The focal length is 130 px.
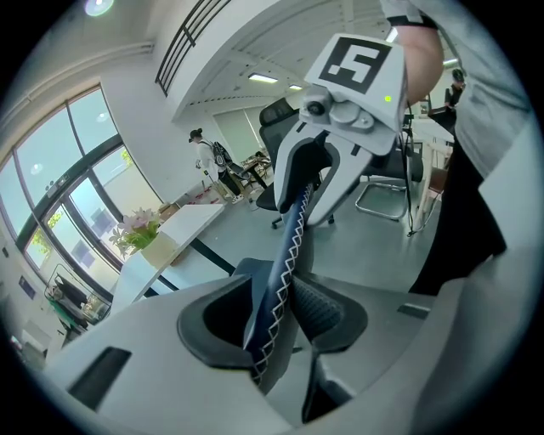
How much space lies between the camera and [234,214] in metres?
2.24

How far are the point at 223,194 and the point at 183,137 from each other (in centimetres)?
179.9

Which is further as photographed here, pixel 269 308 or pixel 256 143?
pixel 256 143

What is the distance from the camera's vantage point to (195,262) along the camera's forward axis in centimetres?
163.2

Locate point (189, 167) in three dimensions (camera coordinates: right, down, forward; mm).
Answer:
(-1950, -1123, 2682)

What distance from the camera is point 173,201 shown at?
2.24 meters

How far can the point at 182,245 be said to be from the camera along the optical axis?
0.41 m

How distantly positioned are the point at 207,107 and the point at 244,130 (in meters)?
1.46

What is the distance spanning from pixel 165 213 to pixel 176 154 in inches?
56.45

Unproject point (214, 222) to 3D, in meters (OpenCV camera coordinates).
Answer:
(-1.058, 0.151, 2.323)

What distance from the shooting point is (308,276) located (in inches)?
3.45

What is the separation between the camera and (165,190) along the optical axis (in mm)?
2328

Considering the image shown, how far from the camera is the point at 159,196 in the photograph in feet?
7.39

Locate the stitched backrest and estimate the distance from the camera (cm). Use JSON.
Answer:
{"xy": [286, 256], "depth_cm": 10.5}

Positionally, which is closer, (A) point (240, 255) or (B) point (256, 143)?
(A) point (240, 255)

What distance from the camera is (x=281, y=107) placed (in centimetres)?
91.5

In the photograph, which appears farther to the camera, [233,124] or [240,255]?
[233,124]

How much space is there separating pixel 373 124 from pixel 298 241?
0.12m
